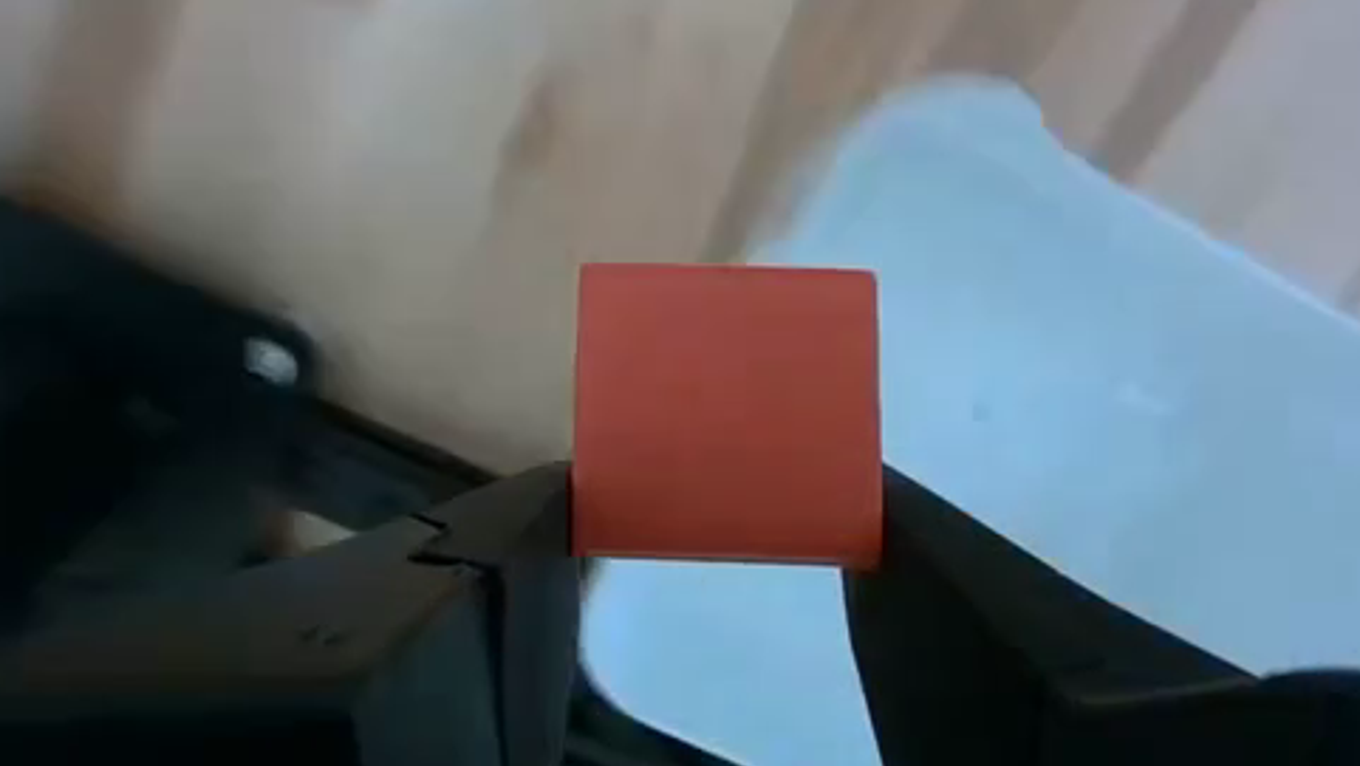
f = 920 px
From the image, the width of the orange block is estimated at 28 millimeters.
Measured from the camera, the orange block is 87 millimeters away.
